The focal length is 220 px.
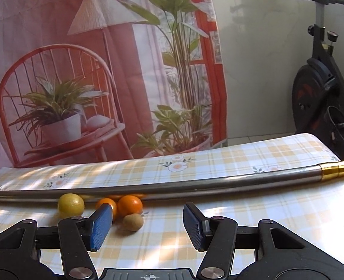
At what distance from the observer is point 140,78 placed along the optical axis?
794mm

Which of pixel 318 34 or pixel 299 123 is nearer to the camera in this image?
pixel 318 34

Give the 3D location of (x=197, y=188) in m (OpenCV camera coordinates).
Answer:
(0.040, 0.076, 0.345)

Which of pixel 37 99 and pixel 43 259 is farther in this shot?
pixel 37 99

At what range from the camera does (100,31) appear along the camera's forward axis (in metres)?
0.657

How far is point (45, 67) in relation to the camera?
60.3cm

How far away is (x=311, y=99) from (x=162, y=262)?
111.0 cm

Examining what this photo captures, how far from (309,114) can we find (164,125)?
2.507ft

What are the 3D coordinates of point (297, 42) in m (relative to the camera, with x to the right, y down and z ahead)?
(0.802, -0.615, 1.153)

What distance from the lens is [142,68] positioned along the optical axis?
0.785 metres

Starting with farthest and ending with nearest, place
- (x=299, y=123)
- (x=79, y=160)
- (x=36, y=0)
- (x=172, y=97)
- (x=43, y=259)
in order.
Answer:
(x=299, y=123) > (x=172, y=97) > (x=79, y=160) > (x=36, y=0) > (x=43, y=259)

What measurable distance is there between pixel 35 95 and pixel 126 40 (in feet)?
1.167

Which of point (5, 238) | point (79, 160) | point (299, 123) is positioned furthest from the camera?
point (299, 123)

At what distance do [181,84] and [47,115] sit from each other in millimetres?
520

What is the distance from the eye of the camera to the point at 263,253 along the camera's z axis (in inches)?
2.56

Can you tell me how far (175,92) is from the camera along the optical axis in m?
0.885

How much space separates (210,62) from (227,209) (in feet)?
2.436

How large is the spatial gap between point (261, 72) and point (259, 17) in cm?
34.8

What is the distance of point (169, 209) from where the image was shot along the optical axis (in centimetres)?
34.2

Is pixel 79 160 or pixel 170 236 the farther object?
pixel 79 160

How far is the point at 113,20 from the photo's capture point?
2.177 feet

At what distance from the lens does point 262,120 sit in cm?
139.0

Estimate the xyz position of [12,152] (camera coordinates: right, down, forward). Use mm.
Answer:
(-544, 33, 629)
